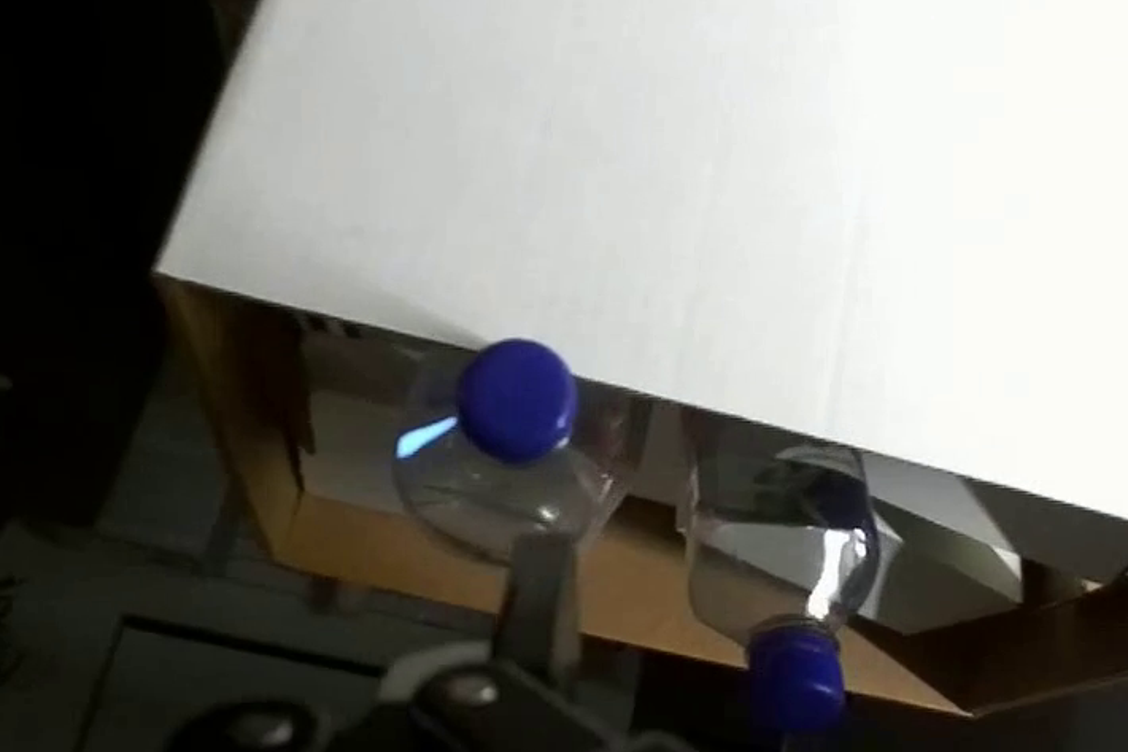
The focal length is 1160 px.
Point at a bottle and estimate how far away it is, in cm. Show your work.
Position in the image: (782, 527)
Edge pixels: (689, 572), (876, 569)
Span in pixels = sqrt((876 - 689)**2 + (572 - 569)**2) = 187 px
Actual span ~ 6.5 cm
Distance from the camera = focal length * actual span / span in pixels = 1160 * 6.5 / 187 = 40.3 cm
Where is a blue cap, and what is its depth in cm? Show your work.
Position in the image: (515, 391)
Edge pixels: (517, 341), (517, 463)
Span in pixels = 463 - 341 = 122 px
Actual span ~ 3.0 cm
Distance from the camera = focal length * actual span / span in pixels = 1160 * 3.0 / 122 = 28.5 cm
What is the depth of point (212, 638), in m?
3.374
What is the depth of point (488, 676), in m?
0.118
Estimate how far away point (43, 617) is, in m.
3.234
